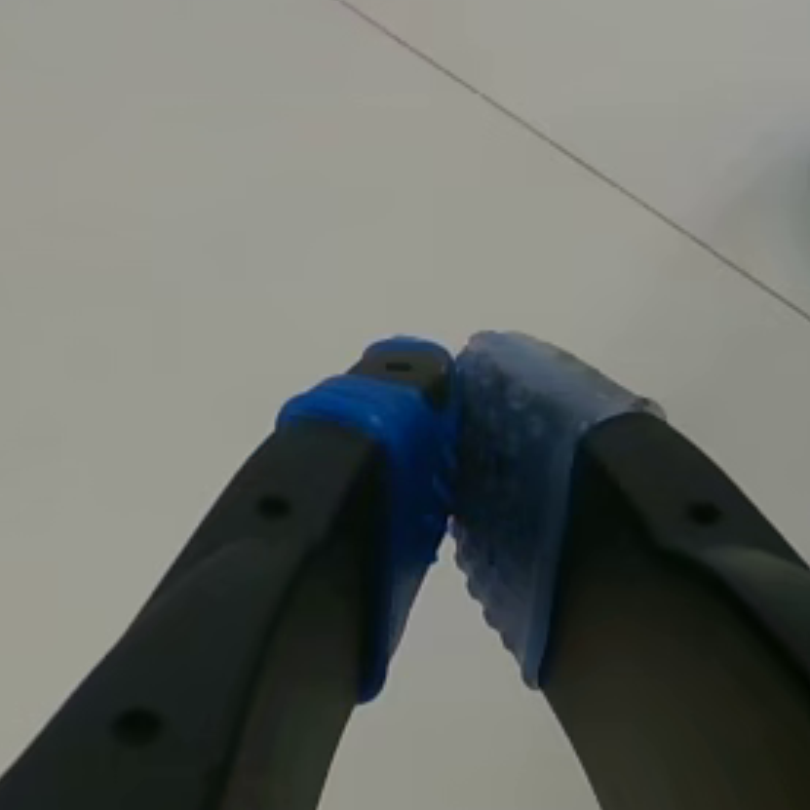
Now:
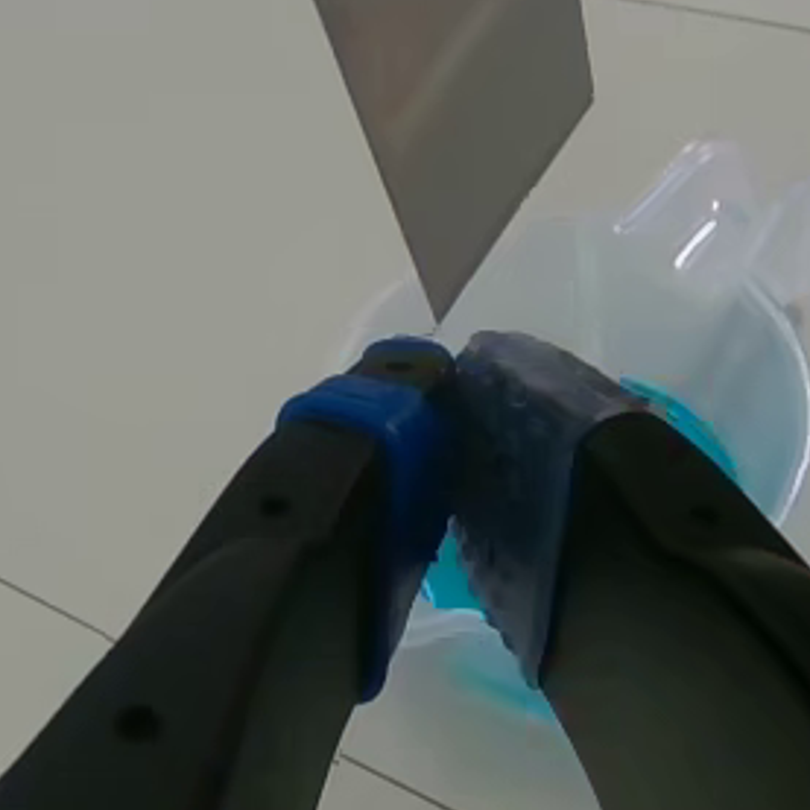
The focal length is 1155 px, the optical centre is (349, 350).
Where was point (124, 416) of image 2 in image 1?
out of view
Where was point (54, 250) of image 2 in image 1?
out of view
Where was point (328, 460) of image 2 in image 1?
on the gripper
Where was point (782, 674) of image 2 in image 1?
on the gripper
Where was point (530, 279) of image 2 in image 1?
out of view
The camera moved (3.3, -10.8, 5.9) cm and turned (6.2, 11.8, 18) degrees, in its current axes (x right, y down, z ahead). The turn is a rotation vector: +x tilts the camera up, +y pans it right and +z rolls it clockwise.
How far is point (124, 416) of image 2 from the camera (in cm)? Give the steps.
Same point in image 1: out of view, so can't triangulate
Depth by eye: about 34.5 cm
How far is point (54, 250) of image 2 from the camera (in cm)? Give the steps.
Same point in image 1: out of view, so can't triangulate
Depth by eye: about 38.5 cm
